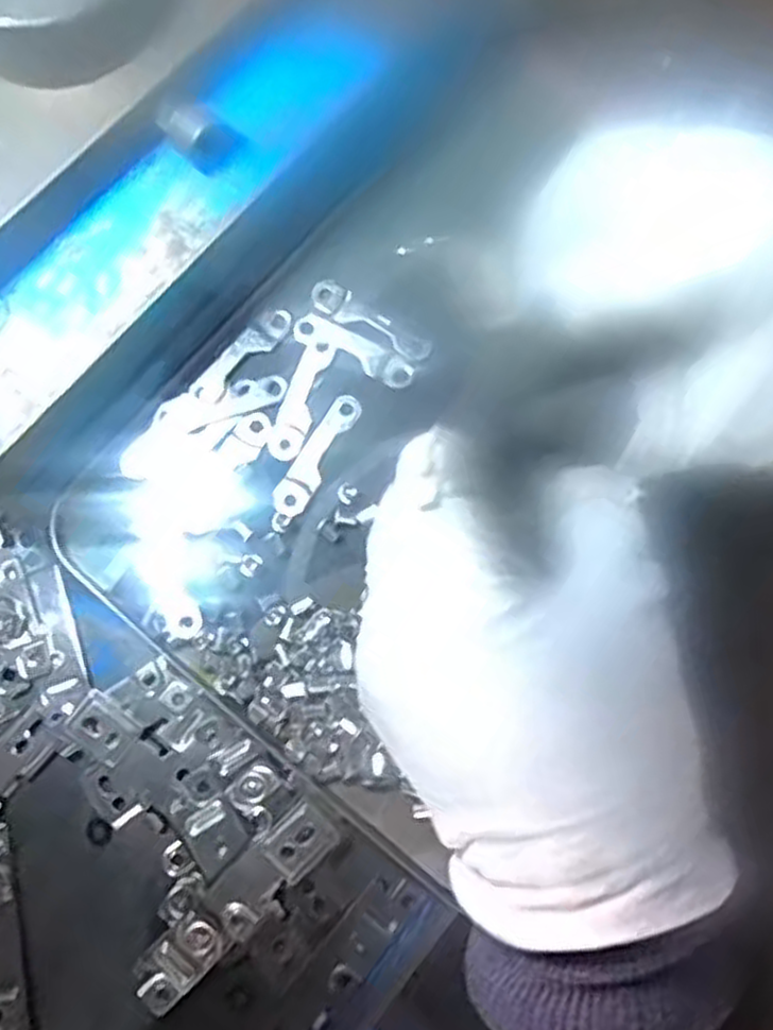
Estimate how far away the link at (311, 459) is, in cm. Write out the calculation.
Opposite edges: (354, 398), (280, 513)
Real size ≈ 4.7 cm
Size in the image = √((354 − 280)² + (513 − 398)²) = 137 px
Focal length ≈ 830 px
Distance from the camera = focal length × real size ÷ size in the image = 830 × 4.7 ÷ 137 = 28.5 cm
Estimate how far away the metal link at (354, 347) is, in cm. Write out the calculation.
Opposite edges: (295, 322), (412, 379)
Real size ≈ 4.6 cm
Size in the image = √((412 − 295)² + (379 − 322)²) = 130 px
Distance from the camera = focal length × real size ÷ size in the image = 830 × 4.6 ÷ 130 = 29.4 cm
